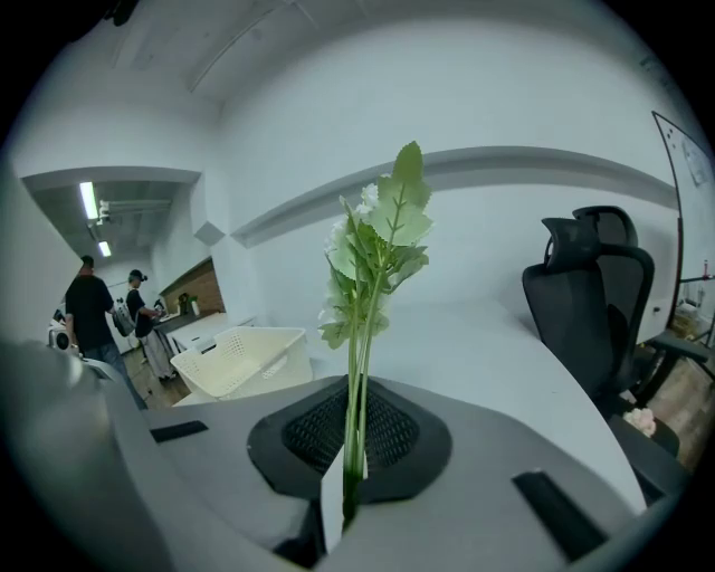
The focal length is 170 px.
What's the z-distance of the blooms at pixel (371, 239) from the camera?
approx. 11.7 centimeters
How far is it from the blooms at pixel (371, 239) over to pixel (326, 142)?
approx. 106.7 centimeters
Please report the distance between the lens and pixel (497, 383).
approx. 26.8 centimeters
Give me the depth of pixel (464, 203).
approx. 75.2 centimeters
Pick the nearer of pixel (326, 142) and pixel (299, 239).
pixel (326, 142)
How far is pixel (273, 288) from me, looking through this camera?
approx. 138.3 centimeters
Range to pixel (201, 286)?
approx. 201.9 centimeters
